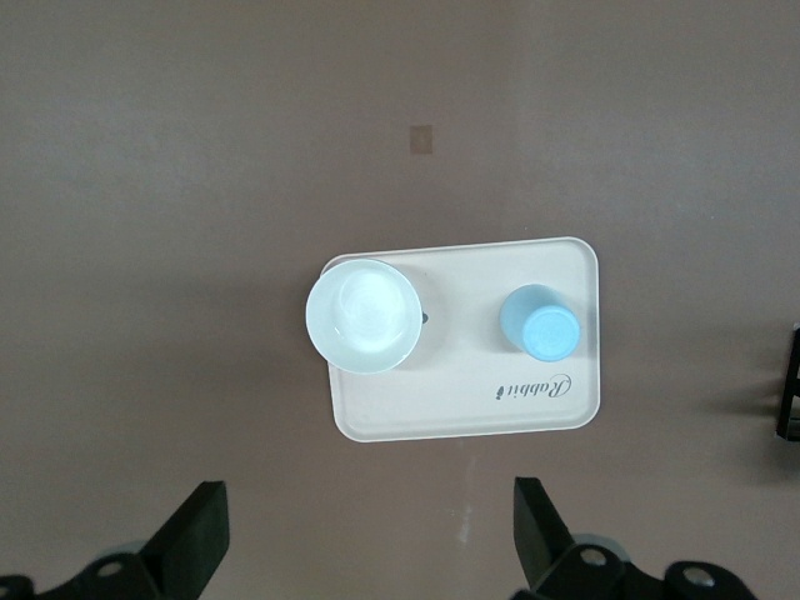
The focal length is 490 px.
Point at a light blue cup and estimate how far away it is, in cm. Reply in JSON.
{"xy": [538, 321], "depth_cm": 45.6}
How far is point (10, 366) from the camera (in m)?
0.571
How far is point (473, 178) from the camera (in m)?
0.519
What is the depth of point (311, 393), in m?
0.565
